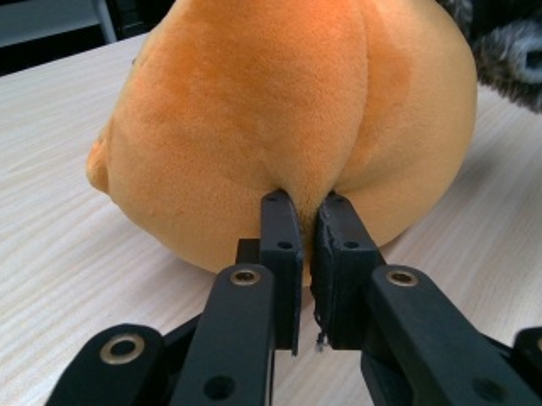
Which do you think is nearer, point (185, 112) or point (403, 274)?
point (403, 274)

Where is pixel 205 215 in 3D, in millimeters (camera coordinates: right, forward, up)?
(-20, 114, -4)

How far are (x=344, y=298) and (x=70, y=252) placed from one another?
150 millimetres

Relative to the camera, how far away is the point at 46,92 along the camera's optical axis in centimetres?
31.6

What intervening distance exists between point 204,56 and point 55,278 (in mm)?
130

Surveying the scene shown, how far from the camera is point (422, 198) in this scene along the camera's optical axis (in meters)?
0.133

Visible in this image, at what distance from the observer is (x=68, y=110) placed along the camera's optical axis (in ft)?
0.949

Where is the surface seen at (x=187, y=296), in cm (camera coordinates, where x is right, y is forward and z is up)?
(-3.6, 15.7, -4.0)

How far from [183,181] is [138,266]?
71 millimetres

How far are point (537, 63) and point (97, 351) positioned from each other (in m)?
0.160

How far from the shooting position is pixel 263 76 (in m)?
0.095

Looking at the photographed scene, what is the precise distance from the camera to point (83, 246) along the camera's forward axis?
180 mm

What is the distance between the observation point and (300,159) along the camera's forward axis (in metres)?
0.099

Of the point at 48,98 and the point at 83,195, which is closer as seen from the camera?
the point at 83,195

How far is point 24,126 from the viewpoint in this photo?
10.73 inches

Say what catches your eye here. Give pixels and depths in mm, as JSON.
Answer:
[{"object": "orange plush", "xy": [276, 109], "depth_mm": 112}, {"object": "grey fabric", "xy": [537, 51], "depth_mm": 129}]

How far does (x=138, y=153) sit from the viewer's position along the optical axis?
122 mm

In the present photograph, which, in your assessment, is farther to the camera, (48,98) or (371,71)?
(48,98)
